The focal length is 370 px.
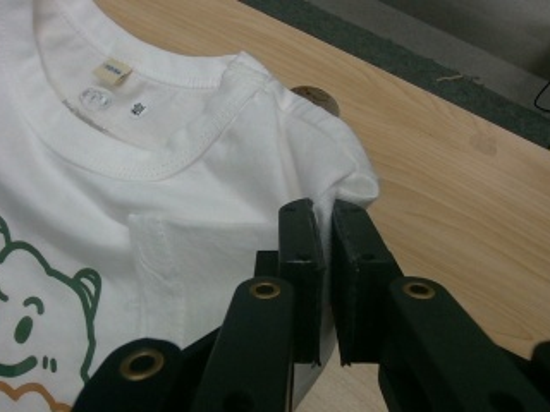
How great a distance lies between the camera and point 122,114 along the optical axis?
0.17 metres

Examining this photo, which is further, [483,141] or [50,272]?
[483,141]

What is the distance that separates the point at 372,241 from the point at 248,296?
0.03 meters

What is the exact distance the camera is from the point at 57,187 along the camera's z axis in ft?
0.49

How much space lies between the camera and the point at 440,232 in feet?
0.88

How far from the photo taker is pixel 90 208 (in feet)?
0.49

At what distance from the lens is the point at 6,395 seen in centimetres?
13.7

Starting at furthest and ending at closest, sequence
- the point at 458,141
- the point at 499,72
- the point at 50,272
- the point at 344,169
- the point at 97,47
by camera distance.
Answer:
the point at 499,72, the point at 458,141, the point at 97,47, the point at 50,272, the point at 344,169

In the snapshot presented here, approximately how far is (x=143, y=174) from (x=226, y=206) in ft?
0.12

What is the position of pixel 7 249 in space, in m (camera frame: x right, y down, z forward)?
(-0.109, 0.018, 0.155)

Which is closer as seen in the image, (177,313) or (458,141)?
(177,313)

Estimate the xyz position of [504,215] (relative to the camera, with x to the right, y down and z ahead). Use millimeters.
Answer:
(179, 7, 284)

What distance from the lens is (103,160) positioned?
0.496ft

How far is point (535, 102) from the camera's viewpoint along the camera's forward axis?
1.28 m

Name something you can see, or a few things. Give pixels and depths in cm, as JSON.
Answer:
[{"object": "neck label", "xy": [110, 72], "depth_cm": 17.5}]

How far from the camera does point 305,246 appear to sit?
0.263ft

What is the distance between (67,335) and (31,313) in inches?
0.69

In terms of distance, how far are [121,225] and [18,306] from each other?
54mm
